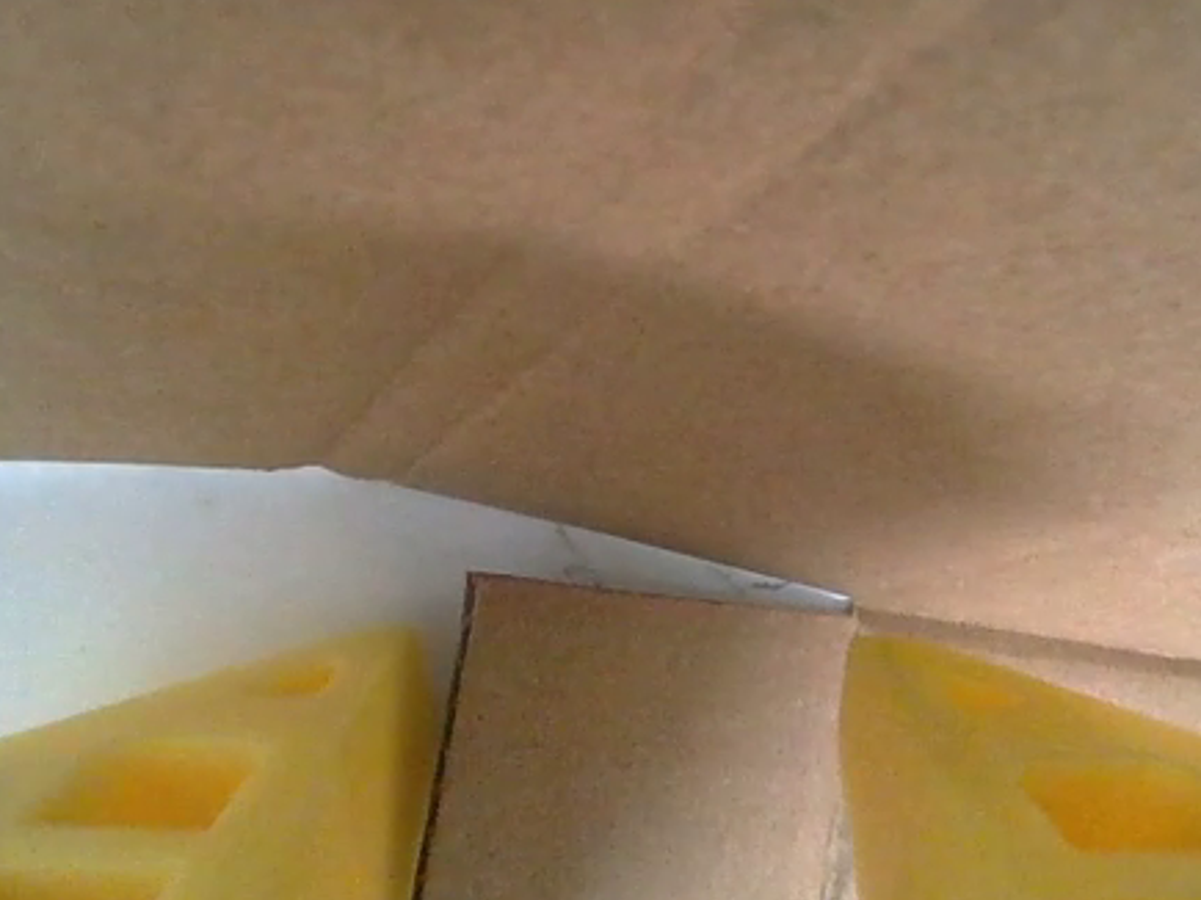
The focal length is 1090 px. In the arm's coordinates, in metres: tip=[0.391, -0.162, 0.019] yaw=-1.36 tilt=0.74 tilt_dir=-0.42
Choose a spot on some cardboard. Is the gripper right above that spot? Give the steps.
Cardboard: at (628, 851)
Going straight down, the gripper lands at: (603, 671)
Gap right in the picture ≈ 0.003 m
Gap up in the picture ≈ -0.017 m
Picture right, in the arm's axes = (cos(yaw), sin(yaw)) = (cos(-1.36), sin(-1.36)) = (0.209, -0.978)
Picture up, in the arm's axes = (-sin(yaw), cos(yaw)) = (0.978, 0.209)
Move = gap right × picture right + gap up × picture up = 0.003 × (0.209, -0.978) + (-0.017) × (0.978, 0.209) = (-0.016, -0.006) m
New position = tip + move = (0.391, -0.162) + (-0.016, -0.006) = (0.375, -0.168) m
Length of the move = √((-0.016)² + (-0.006)²) = 0.017 m
Lined up (within 0.02 m)? 0.017 < 0.02, so yes
